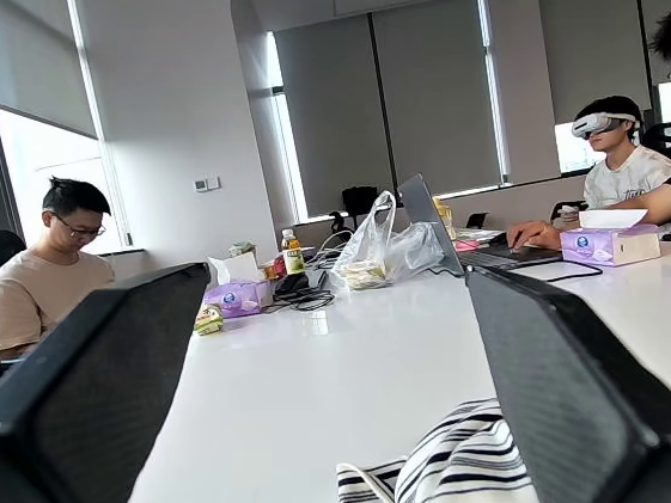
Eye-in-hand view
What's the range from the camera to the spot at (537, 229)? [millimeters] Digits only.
858
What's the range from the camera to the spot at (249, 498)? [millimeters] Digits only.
220
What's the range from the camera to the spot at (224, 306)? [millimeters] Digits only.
762
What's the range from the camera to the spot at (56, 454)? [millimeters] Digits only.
51
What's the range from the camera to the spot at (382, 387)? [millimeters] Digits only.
328
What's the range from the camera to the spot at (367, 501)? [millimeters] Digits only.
199
